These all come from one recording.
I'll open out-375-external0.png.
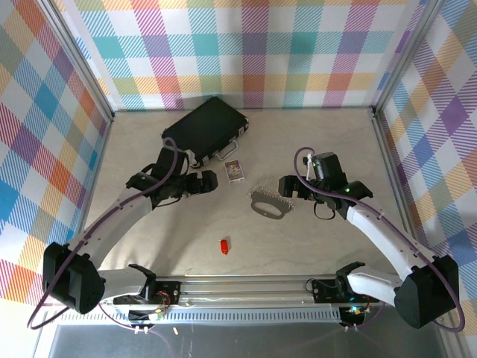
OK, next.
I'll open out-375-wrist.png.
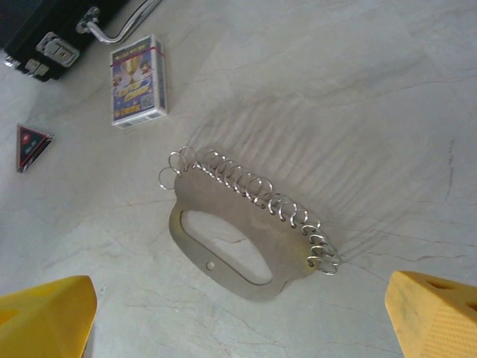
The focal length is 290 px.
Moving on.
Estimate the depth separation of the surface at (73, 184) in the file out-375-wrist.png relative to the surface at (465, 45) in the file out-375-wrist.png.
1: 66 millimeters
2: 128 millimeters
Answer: 2
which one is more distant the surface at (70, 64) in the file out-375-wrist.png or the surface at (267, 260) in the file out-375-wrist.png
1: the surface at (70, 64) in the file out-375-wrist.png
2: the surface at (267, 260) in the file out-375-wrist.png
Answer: 1
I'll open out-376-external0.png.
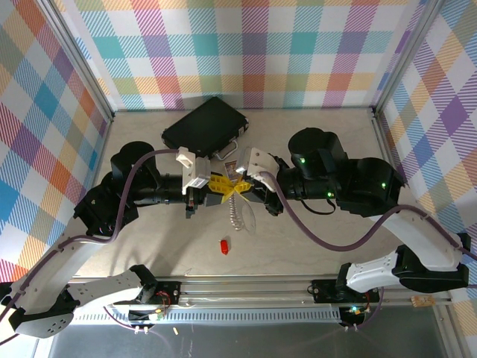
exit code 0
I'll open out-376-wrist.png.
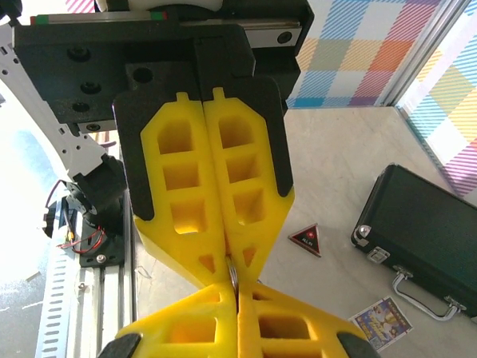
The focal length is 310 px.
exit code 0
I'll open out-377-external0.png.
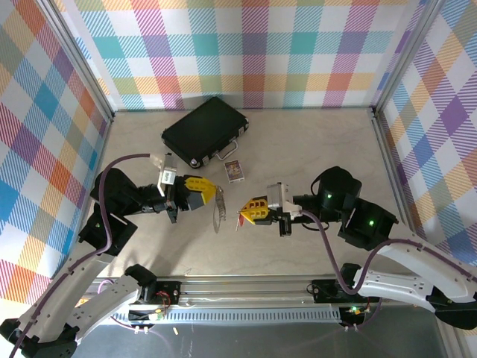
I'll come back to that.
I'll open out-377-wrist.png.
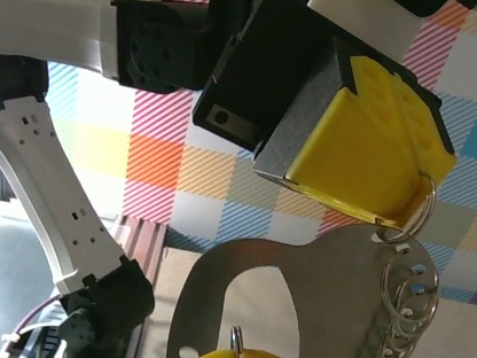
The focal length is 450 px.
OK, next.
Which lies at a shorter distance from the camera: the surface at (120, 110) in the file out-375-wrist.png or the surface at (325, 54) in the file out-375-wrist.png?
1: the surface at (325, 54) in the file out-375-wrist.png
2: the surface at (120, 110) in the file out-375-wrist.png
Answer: 1
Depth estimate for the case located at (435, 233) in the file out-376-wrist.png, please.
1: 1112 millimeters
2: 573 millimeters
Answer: 2
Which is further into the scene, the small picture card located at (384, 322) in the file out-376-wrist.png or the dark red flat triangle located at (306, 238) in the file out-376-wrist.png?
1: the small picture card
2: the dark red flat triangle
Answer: 2
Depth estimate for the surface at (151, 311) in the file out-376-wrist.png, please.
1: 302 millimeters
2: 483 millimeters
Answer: 2
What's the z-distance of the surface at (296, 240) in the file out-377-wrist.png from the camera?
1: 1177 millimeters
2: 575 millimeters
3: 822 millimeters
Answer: 3
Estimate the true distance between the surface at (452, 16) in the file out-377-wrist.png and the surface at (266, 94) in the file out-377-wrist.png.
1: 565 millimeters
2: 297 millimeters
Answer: 1
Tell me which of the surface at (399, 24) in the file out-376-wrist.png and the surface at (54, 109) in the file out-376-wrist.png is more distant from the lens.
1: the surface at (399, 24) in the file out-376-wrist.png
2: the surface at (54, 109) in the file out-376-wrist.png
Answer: 1
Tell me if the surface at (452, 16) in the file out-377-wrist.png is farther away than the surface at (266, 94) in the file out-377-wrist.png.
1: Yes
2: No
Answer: 1
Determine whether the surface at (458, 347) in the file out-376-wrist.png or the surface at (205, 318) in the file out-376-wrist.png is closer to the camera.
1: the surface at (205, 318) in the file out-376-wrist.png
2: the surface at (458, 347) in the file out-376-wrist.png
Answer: 1
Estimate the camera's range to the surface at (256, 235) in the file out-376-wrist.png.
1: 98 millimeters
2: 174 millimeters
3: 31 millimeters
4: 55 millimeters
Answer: 1
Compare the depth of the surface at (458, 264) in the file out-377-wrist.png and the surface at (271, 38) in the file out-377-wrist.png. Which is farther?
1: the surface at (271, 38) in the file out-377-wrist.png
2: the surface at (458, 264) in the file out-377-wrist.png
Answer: 2
